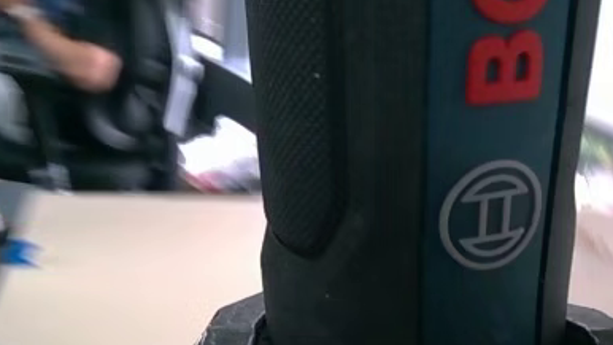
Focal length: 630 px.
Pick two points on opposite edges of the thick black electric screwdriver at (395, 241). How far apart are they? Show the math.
Real size ≈ 3.3 cm
Edges: (266, 241), (572, 241)
Size in pixels = 572 − 266 = 306 px
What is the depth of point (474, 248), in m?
0.061
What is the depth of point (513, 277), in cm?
6.4
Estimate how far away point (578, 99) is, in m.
0.062
